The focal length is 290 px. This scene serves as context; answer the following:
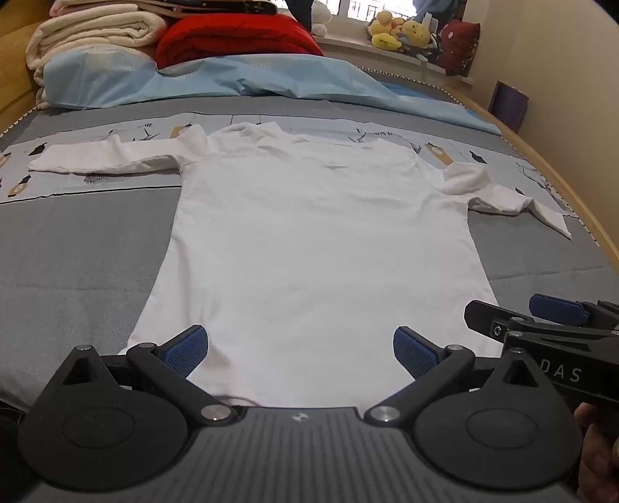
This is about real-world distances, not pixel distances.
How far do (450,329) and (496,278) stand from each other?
0.15 m

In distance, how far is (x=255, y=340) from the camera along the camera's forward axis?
269mm

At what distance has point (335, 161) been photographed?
1.712 ft

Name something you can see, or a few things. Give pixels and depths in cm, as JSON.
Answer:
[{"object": "white long-sleeved shirt", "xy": [310, 232], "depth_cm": 37.9}, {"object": "light blue sheet", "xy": [232, 81], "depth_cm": 72.7}]

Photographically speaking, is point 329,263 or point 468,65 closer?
point 329,263

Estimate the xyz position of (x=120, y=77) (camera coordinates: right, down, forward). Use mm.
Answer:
(-580, -585, 640)

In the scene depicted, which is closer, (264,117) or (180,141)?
(180,141)

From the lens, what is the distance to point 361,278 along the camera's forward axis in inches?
13.25

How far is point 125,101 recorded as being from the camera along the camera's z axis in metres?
0.67

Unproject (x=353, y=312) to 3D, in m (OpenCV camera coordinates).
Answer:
(0.055, 0.056, 0.303)

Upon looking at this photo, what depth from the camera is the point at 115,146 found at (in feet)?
1.60

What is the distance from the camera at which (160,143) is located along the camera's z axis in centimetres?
50.7

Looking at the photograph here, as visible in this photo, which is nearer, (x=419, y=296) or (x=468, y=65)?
(x=419, y=296)

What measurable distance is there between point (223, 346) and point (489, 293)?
35.5 cm

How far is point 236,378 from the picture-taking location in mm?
241

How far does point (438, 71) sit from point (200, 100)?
52.15 inches

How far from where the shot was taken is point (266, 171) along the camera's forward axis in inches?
18.32

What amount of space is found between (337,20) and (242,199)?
205.9 centimetres
